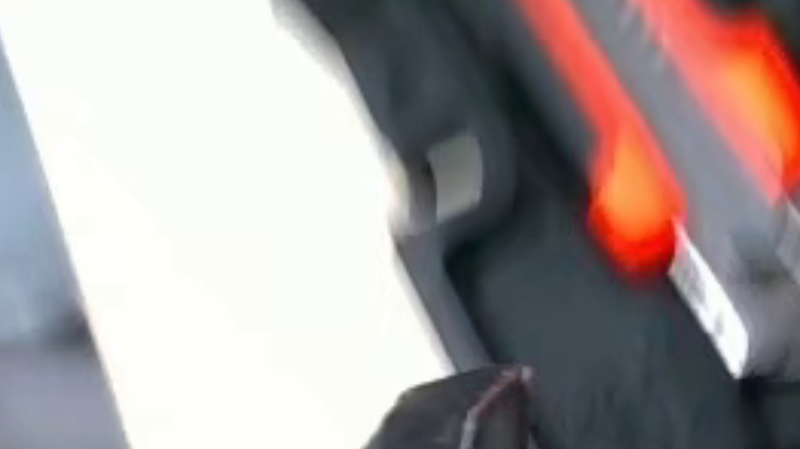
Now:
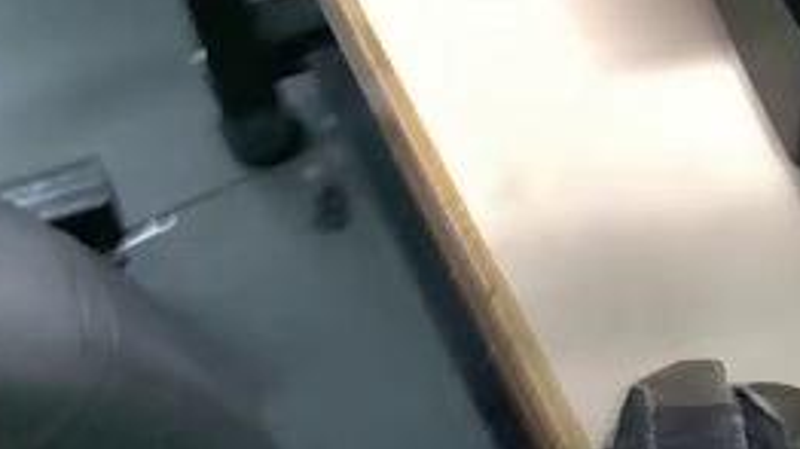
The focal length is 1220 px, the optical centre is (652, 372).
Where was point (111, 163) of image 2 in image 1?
hidden
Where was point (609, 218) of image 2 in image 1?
out of view
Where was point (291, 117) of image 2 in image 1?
hidden
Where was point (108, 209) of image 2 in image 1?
hidden
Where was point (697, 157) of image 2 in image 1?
out of view
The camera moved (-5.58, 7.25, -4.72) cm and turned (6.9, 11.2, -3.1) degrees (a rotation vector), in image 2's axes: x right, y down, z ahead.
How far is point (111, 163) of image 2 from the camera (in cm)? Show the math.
In image 1: hidden, so can't triangulate
Depth by eye ≈ 102.3 cm
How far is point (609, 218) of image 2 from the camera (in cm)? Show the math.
In image 1: out of view, so can't triangulate
Depth by eye ≈ 18.1 cm
